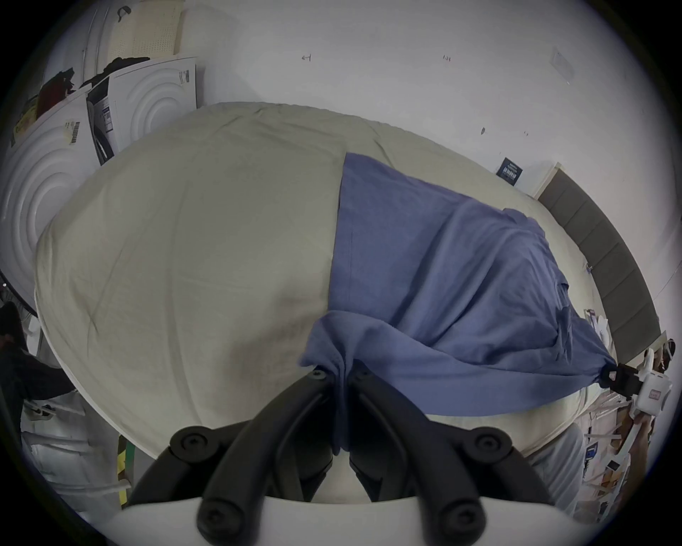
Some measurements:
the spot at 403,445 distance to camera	4.4 cm
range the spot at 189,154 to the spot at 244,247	33.4 cm
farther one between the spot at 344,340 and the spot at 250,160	The spot at 250,160
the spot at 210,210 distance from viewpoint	22.4 cm
